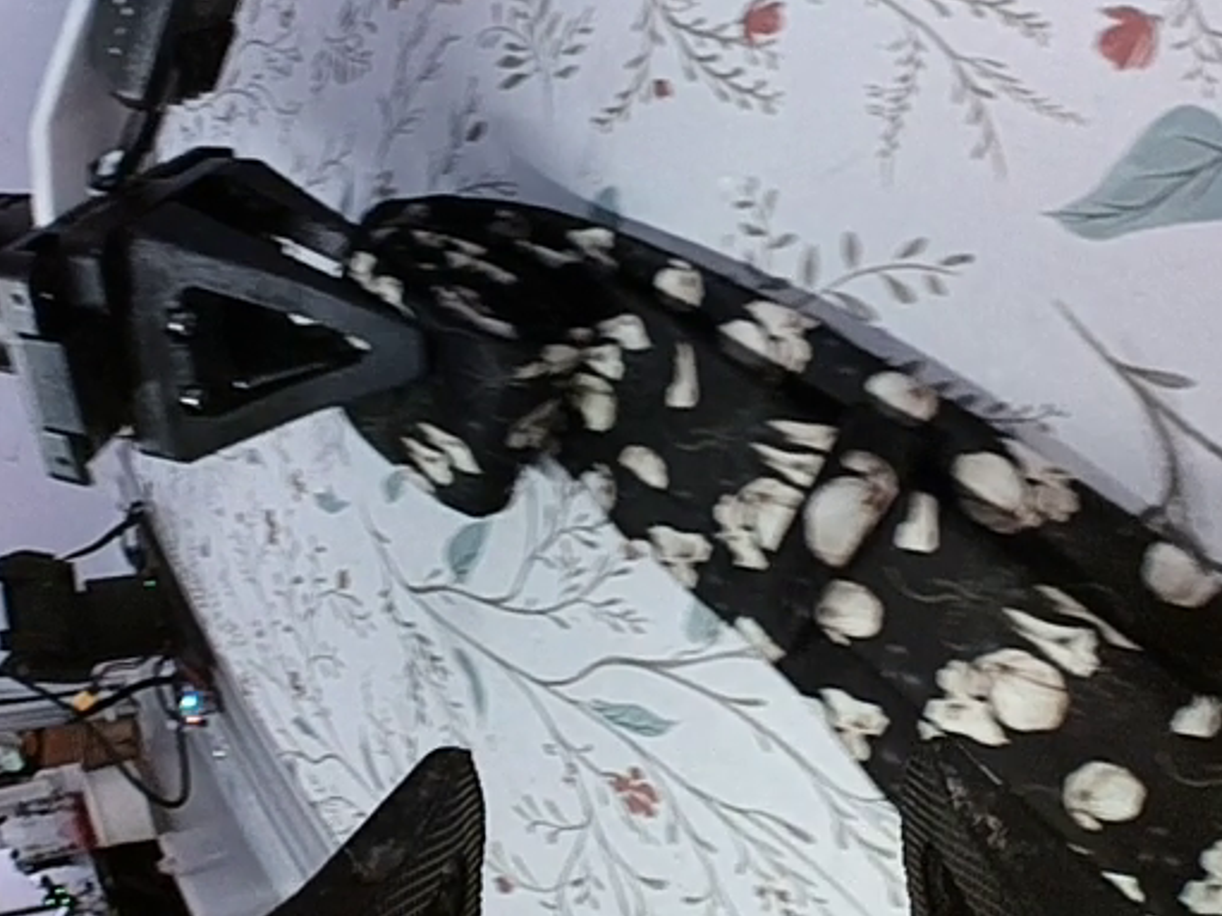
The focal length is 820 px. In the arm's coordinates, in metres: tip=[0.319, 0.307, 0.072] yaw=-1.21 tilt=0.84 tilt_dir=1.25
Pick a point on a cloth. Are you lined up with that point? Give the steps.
Cloth: pixel (1146, 759)
Spot straight below the gripper: (888, 666)
Offset right in the picture ≈ 0.046 m
Offset up in the picture ≈ -0.010 m
Picture right, in the arm's axes = (cos(yaw), sin(yaw)) = (cos(-1.21), sin(-1.21)) = (0.353, -0.936)
Picture up, in the arm's axes = (-sin(yaw), cos(yaw)) = (0.936, 0.353)
Move = offset right × picture right + offset up × picture up = 0.046 × (0.353, -0.936) + (-0.010) × (0.936, 0.353) = (0.007, -0.047) m
Goal = tip + move = (0.319, 0.307) + (0.007, -0.047) = (0.326, 0.260) m
Distance to move = √(0.007² + (-0.047)²) = 0.048 m
Lined up (within 0.02 m)? 0.048 ≥ 0.02, so no
